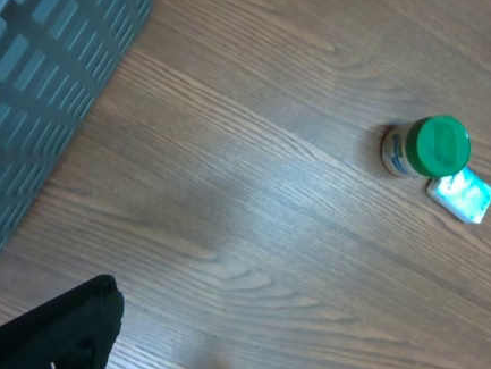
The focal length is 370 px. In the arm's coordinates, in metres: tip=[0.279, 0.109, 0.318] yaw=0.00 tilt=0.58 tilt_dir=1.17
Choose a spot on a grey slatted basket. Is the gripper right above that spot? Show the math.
Grey slatted basket: at (40, 19)
Spot straight below the gripper: (225, 216)
Offset right in the image ≈ -0.110 m
Offset up in the image ≈ 0.115 m
Image right, in the arm's axes = (cos(yaw), sin(yaw)) = (cos(0.00), sin(0.00)) = (1.000, 0.000)
Image up, in the arm's axes = (-sin(yaw), cos(yaw)) = (0.000, 1.000)
Move = offset right * image right + offset up * image up = -0.110 * (1.000, 0.000) + 0.115 * (0.000, 1.000) = (-0.110, 0.115) m
Target = tip + move = (0.279, 0.109) + (-0.110, 0.115) = (0.169, 0.224) m
Distance to move = sqrt((-0.110)^2 + 0.115^2) = 0.159 m
Lined up (within 0.02 m)? 0.159 >= 0.02, so no
